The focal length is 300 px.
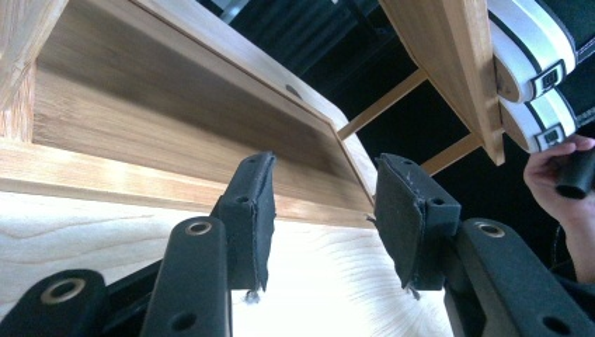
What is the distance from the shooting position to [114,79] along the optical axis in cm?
20.1

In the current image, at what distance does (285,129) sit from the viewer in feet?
1.273

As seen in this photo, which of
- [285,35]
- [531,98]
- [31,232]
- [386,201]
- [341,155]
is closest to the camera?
[386,201]

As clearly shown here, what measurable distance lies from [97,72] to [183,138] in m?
0.066

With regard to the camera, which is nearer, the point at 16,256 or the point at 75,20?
the point at 16,256

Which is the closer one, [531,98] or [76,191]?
[76,191]

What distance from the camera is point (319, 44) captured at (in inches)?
65.98

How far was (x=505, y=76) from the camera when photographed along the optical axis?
0.183 m

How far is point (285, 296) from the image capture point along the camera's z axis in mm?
215

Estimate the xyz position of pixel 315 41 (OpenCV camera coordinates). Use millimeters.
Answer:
(106, -709, 1698)

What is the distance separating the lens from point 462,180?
3.840 feet

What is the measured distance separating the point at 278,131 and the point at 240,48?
0.552ft

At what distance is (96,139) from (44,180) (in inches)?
1.63

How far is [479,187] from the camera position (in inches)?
44.92

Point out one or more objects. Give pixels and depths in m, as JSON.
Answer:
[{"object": "rack", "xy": [139, 127], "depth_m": 0.194}]

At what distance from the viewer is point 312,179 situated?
36.3 cm

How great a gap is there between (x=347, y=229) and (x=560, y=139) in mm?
217

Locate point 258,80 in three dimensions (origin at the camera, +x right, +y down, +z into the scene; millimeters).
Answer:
(-50, -118, 413)
